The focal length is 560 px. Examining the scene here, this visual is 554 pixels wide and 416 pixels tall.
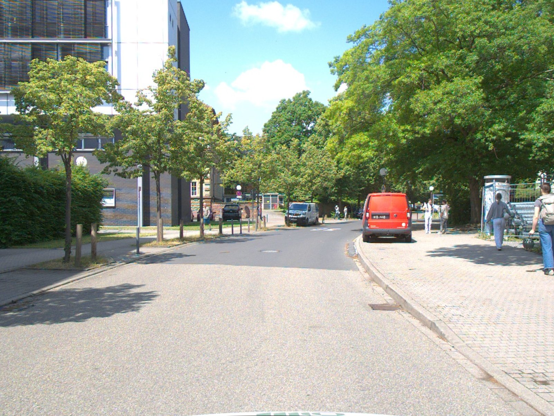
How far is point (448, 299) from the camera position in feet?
27.7

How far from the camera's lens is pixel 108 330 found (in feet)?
22.9

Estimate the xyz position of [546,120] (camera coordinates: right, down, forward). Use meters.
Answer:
(12.73, -3.95, 26.49)

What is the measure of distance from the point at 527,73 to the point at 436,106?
26.2ft

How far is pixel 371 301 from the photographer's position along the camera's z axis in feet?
29.8

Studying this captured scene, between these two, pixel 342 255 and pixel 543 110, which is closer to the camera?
pixel 342 255

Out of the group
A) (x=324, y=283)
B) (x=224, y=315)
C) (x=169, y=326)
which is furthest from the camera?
(x=324, y=283)

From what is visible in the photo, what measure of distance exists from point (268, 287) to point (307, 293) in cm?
93

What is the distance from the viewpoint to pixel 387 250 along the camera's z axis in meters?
16.8

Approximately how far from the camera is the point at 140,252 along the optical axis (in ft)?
59.5

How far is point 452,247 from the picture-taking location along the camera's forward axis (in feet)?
56.9

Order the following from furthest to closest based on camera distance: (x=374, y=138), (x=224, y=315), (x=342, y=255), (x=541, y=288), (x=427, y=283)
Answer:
(x=374, y=138), (x=342, y=255), (x=427, y=283), (x=541, y=288), (x=224, y=315)

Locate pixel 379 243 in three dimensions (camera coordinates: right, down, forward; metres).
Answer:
(3.70, 1.21, 20.23)

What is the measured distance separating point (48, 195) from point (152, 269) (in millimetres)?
11190

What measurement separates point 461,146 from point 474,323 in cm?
2586

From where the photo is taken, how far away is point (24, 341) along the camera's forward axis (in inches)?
257

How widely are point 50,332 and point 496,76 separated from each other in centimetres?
3175

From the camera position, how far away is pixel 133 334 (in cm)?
679

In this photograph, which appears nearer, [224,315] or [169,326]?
[169,326]

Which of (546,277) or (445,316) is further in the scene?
(546,277)

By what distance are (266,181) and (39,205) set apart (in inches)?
937

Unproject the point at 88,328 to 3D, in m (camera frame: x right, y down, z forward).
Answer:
(-2.40, 1.46, 7.11)

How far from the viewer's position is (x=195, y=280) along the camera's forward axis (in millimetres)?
11262
